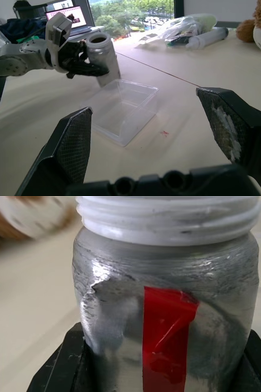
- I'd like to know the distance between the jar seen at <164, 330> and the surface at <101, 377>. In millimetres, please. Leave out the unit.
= 27
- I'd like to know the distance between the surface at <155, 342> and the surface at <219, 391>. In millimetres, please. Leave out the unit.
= 27
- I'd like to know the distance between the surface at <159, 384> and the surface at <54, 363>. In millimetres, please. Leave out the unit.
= 29
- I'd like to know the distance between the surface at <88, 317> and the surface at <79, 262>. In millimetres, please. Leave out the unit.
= 15
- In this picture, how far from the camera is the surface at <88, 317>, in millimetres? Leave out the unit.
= 63
